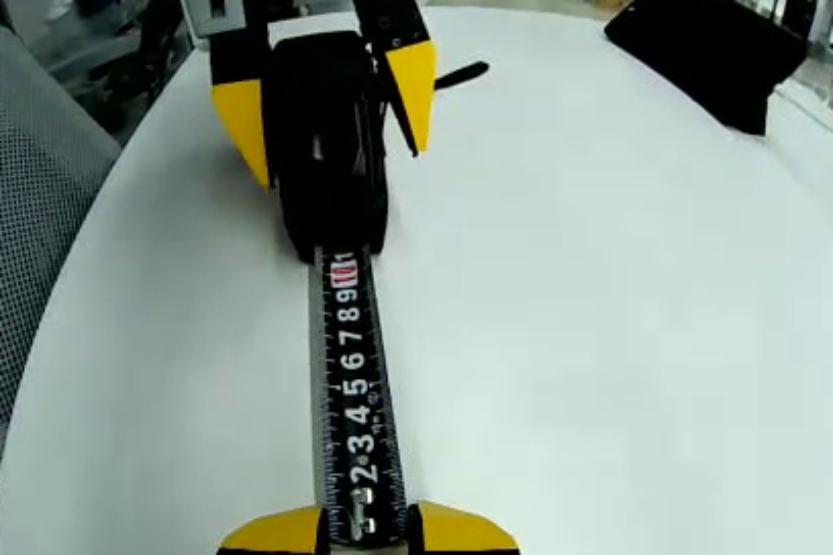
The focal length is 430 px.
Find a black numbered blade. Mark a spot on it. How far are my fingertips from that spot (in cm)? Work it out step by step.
Where the fingertips would meet: pixel (382, 489), depth: about 12.5 cm
Black numbered blade: pixel (362, 494), depth: about 11.8 cm
Ahead = object depth - fingertip depth = 11.8 - 12.5 = -0.7 cm
Right of the fingertips: about -0.6 cm
Down from the fingertips: about -0.2 cm
Straight-line distance = sqrt(ahead^2 + right^2 + down^2) = sqrt((-0.7)^2 + (-0.6)^2 + (-0.2)^2) = 0.9 cm
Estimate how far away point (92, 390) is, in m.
0.158
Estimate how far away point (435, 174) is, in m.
0.229
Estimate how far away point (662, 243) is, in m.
0.190
